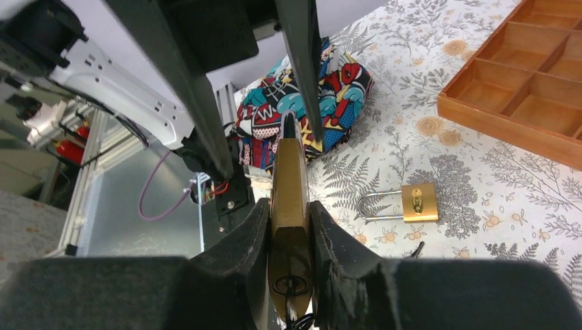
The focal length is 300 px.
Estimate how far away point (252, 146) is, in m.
0.60
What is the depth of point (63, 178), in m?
2.62
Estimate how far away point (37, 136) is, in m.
1.20
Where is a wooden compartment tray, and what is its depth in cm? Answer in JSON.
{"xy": [512, 95], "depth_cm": 44.2}
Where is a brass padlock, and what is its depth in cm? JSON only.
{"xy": [418, 194], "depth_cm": 42.2}
